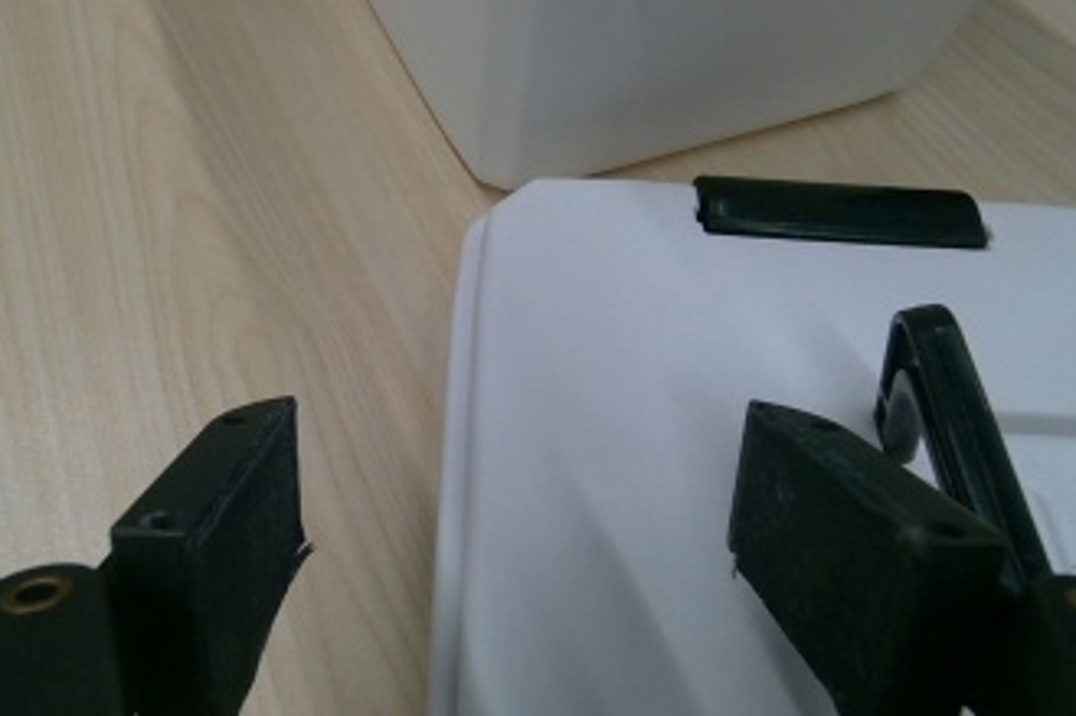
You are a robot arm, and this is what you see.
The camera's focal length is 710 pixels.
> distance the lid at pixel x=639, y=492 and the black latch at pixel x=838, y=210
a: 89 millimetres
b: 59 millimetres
a
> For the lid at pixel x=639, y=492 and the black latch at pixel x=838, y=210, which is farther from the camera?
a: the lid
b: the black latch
b
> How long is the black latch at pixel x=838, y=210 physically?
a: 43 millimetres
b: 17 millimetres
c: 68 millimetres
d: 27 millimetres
c
